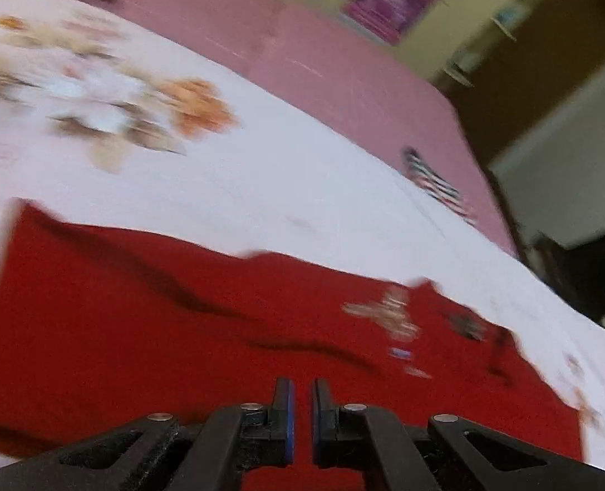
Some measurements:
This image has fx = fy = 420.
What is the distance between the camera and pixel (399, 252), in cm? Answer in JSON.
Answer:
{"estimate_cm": 37.4}
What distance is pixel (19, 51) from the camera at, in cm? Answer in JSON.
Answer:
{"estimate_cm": 24.4}
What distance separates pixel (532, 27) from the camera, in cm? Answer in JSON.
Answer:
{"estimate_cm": 224.3}
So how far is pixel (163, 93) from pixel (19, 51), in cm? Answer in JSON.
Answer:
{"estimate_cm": 13.3}
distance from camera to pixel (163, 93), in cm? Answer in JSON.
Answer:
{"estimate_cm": 31.4}
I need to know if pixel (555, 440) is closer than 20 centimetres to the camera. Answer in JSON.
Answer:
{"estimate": false}
